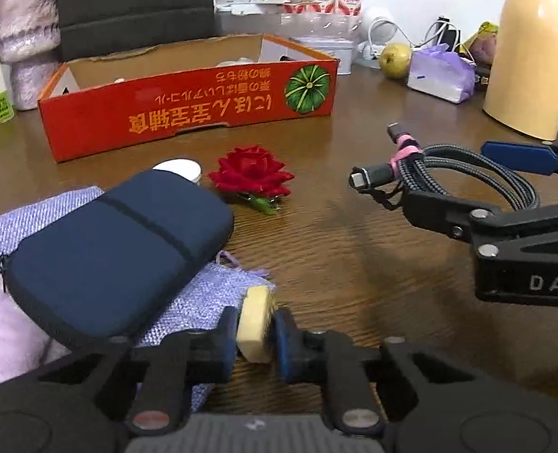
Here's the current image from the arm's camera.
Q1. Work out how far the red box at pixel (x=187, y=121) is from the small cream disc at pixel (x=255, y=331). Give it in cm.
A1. 27.1

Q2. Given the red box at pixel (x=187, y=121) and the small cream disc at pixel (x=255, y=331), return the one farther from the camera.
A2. red box

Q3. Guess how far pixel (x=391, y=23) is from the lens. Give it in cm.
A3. 61.7

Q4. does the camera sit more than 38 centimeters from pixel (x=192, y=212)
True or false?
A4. False.

